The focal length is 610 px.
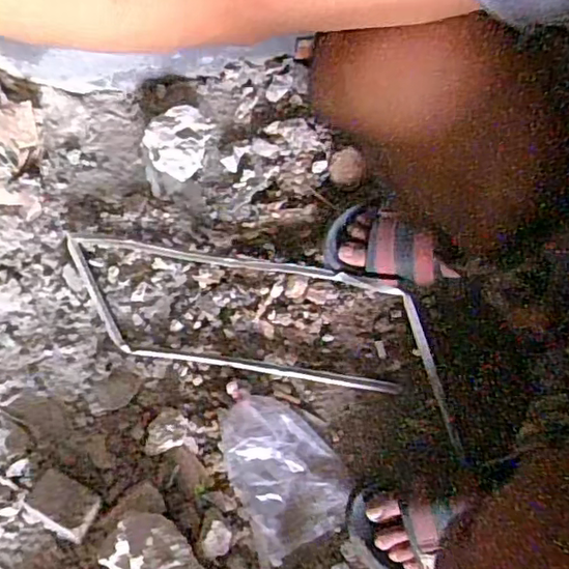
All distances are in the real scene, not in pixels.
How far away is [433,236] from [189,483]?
0.376 meters

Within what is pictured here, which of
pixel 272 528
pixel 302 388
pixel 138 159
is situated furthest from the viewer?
pixel 138 159

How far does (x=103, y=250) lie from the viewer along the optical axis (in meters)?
0.705

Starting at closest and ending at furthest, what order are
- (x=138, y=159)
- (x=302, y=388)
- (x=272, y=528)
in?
(x=272, y=528), (x=302, y=388), (x=138, y=159)

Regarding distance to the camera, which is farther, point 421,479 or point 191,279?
point 191,279

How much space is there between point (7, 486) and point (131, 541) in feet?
0.535

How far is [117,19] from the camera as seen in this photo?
1.077 feet

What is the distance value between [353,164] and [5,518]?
0.544 meters

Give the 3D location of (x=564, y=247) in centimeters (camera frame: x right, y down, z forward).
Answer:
(28.6, -3.8, 62.3)

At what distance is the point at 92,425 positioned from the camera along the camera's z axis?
0.654m

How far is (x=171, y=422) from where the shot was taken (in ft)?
2.093

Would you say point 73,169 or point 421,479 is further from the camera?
point 73,169

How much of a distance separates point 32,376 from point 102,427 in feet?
0.318

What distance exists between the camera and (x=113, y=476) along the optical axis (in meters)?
0.629

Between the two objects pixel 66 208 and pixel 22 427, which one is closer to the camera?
pixel 22 427

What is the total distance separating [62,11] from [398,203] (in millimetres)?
458

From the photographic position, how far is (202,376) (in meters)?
0.669

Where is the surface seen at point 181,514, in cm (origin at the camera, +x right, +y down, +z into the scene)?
(-10.5, 23.4, 61.4)

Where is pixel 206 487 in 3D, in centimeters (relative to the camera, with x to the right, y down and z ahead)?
(-8.1, 21.1, 62.6)

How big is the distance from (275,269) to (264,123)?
198 millimetres

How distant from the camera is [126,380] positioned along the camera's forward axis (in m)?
0.663

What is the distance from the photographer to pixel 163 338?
0.681 meters

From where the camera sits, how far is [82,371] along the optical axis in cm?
67.0
